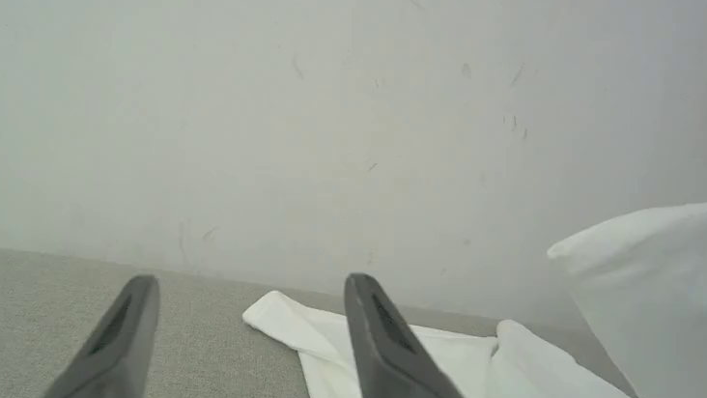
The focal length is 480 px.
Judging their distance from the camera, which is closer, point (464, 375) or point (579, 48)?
point (464, 375)

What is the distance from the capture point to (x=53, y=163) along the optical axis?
1.826ft

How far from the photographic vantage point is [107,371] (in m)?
0.069

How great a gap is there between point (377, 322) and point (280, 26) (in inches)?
20.40

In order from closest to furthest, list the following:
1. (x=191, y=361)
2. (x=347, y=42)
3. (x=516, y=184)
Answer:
(x=191, y=361) < (x=347, y=42) < (x=516, y=184)

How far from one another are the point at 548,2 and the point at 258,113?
0.354m

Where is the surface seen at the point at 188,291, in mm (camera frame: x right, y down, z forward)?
(-160, 91, 441)

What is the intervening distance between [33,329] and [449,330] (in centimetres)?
37.4

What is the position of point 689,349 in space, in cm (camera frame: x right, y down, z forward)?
(14.1, 6.4, 22.1)

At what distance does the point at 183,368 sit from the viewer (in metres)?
0.324

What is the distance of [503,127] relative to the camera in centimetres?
63.1

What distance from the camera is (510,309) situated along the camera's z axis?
0.723m

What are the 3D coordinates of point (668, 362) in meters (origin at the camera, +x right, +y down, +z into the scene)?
(0.137, 0.072, 0.227)

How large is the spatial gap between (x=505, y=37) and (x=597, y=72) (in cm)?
12.4

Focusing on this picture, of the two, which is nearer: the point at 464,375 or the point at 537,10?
the point at 464,375

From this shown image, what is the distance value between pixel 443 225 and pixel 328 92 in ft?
0.776

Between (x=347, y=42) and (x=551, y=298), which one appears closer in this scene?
(x=347, y=42)

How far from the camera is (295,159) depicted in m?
0.604

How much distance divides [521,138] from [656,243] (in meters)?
0.435

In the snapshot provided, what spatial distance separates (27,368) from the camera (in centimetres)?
28.8

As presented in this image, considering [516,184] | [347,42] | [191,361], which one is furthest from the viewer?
[516,184]

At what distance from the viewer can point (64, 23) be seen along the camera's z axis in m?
0.507

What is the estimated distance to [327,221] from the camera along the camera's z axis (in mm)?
639
